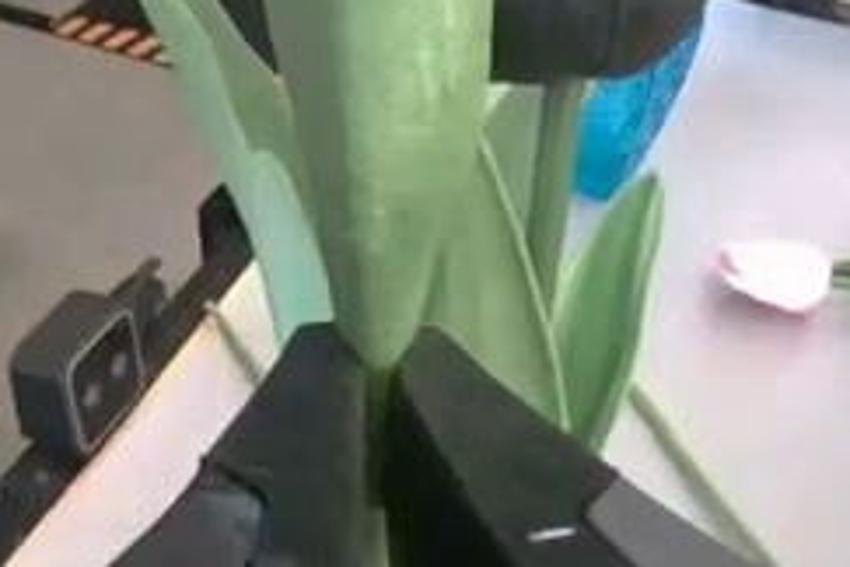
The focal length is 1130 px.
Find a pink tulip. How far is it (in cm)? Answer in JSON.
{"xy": [774, 271], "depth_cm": 48.5}
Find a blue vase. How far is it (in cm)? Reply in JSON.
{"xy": [603, 162], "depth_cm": 54.7}
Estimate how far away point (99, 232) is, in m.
1.835
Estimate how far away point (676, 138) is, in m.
0.606
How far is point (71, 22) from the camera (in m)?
2.436
